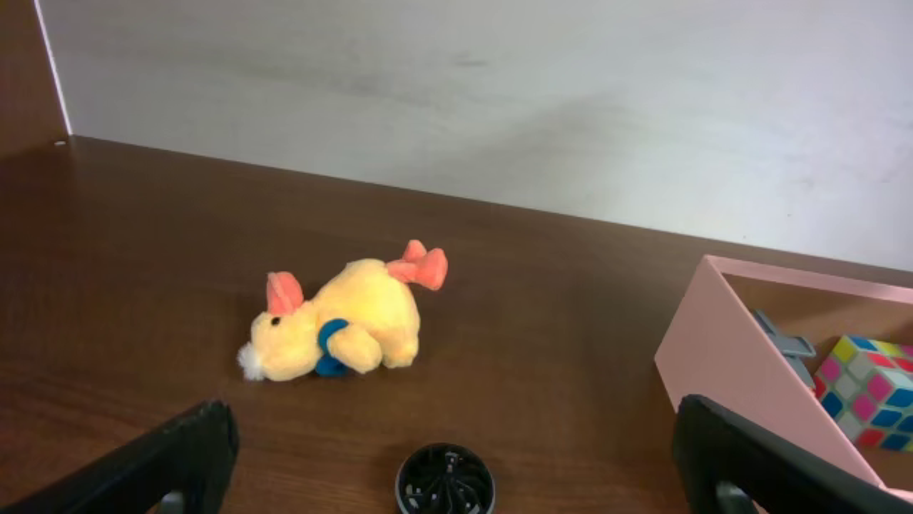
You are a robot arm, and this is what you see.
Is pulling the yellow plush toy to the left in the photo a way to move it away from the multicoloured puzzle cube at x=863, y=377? yes
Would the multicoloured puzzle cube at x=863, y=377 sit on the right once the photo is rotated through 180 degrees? no
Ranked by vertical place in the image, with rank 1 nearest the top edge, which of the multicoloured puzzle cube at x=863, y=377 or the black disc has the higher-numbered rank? the black disc
